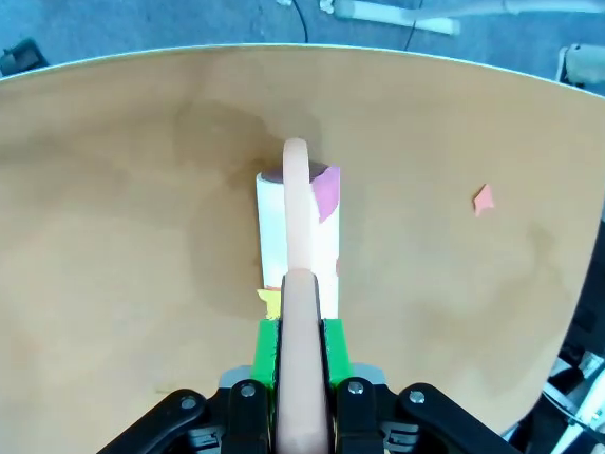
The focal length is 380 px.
[request] How far into the scene is the pink scrap seen at column 485, row 200, counting from the camera?
[A] 1237 mm [B] 323 mm [C] 632 mm
[reply] [B] 323 mm
[request] In three-dimensional space, how far apart are the lint roller seen at column 273, row 235 and the pink scrap seen at column 485, row 200?
[A] 225 mm [B] 466 mm [C] 324 mm
[reply] [A] 225 mm
[request] Check whether the point at column 520, row 56 lies at a greater depth than the lint roller seen at column 273, row 235.
[A] Yes [B] No
[reply] [A] Yes
[request] From this vantage point, how far off is the point at column 239, row 280?
[A] 526 mm [B] 243 mm
[reply] [B] 243 mm
[request] Need the farther of the point at column 489, row 377 and the point at column 489, row 292 from the camera.
[A] the point at column 489, row 377 [B] the point at column 489, row 292
[reply] [A] the point at column 489, row 377
[request] How much is the distance from the point at column 520, row 56 to the point at column 489, row 292?
[A] 1493 mm [B] 770 mm [C] 2896 mm
[reply] [A] 1493 mm
[request] Please tell me the depth of the point at column 39, row 377 as seen from the camera.
[A] 74 mm [B] 45 mm [C] 122 mm [D] 200 mm
[reply] [D] 200 mm
